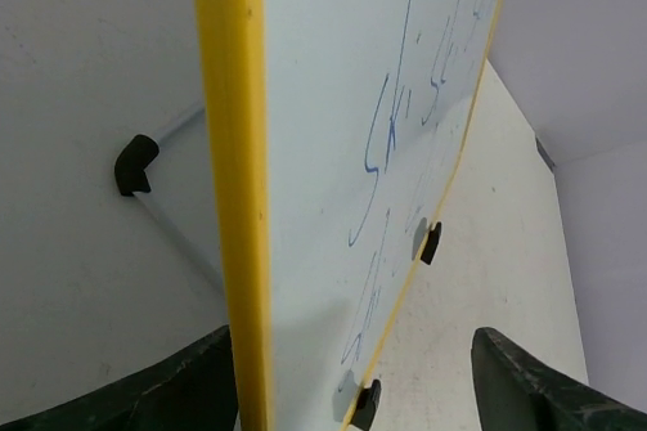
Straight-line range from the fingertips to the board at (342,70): 3 inches.
